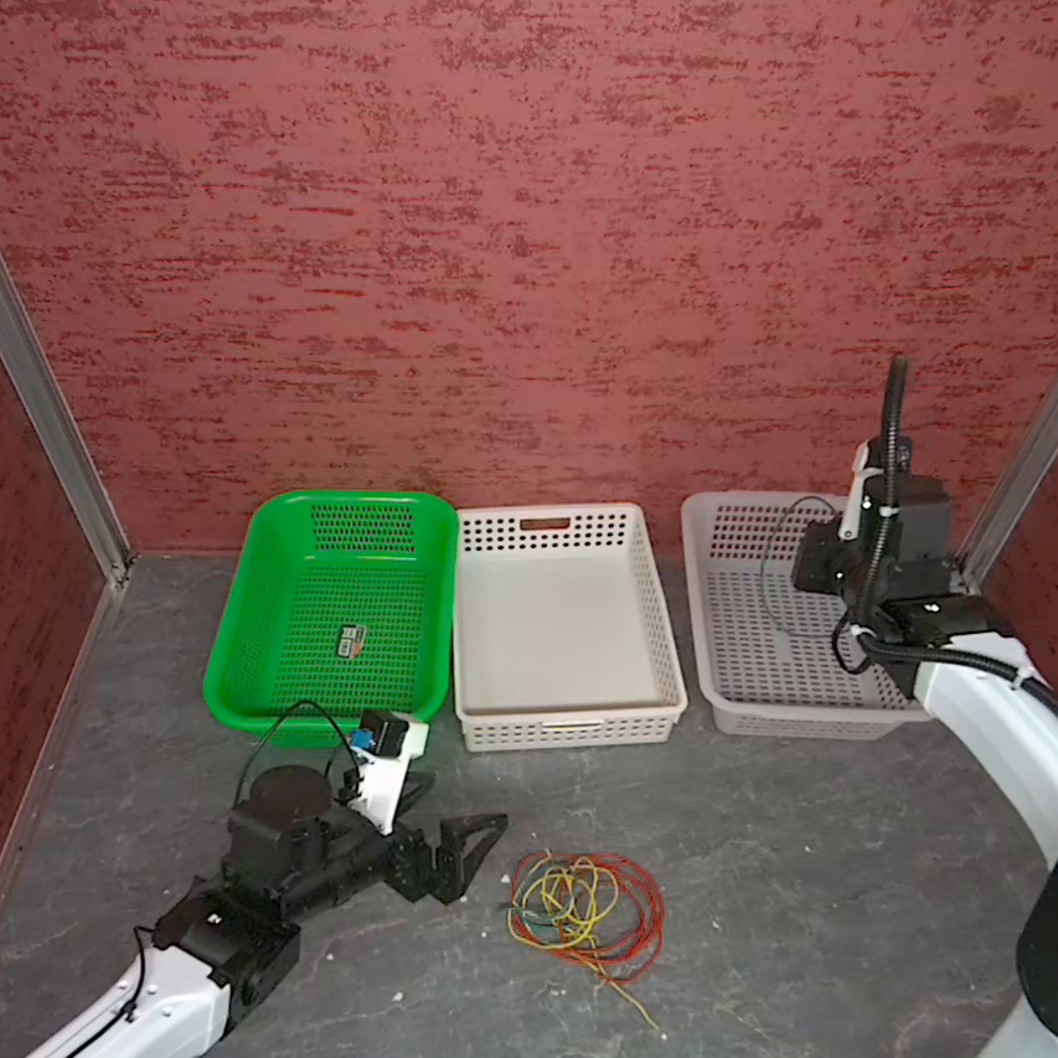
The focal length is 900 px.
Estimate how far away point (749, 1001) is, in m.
0.866
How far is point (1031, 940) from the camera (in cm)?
52.6
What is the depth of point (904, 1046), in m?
0.840
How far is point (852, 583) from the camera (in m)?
0.743
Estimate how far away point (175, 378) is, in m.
1.064
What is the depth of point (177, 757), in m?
1.038
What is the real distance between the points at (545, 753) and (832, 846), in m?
0.331
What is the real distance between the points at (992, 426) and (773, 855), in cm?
61.9
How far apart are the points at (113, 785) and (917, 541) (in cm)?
86.4
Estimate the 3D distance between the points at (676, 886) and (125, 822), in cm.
59.9
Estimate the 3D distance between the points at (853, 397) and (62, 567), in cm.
101.1
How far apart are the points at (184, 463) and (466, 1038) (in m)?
0.785
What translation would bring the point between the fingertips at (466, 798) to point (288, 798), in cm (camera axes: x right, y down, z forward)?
-11.7, -2.9, -17.0
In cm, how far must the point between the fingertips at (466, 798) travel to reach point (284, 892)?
21.4
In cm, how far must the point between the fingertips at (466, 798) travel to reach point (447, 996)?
21.5
